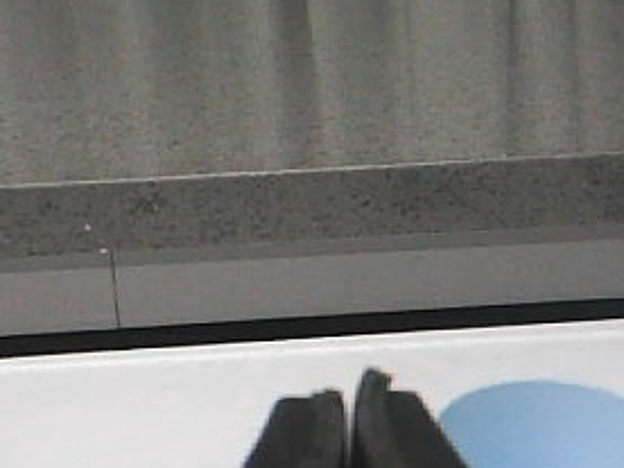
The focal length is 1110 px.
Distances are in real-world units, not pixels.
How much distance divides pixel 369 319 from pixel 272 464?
1.646ft

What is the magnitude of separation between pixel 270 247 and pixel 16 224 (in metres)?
0.129

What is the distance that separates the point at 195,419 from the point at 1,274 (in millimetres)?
140

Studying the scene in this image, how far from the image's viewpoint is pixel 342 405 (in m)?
0.125

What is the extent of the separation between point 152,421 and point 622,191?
0.264 m

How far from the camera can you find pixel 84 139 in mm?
639

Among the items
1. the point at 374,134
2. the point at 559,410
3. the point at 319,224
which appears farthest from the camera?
the point at 374,134

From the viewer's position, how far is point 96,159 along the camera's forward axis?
59.9 centimetres

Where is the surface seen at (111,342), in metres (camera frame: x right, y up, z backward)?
(-0.109, -0.059, -0.609)

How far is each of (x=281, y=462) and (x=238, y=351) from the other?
1.593 ft

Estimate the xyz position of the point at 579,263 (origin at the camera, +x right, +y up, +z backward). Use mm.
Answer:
(145, -16, -597)

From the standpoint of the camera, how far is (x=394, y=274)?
594 mm

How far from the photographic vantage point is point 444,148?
1.939 ft

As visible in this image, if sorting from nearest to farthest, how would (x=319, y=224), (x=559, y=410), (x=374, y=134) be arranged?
(x=559, y=410), (x=319, y=224), (x=374, y=134)

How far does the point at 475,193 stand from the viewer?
1.866ft

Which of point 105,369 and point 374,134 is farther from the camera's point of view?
point 374,134

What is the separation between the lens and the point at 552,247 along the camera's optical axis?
0.592 meters

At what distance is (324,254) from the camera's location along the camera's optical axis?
23.15 inches

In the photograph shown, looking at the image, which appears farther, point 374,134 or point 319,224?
point 374,134

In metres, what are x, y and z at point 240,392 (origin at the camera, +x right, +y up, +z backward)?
(-0.035, -0.078, -0.548)

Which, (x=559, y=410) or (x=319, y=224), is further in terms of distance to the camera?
(x=319, y=224)

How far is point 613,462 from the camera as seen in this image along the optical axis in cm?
36.8
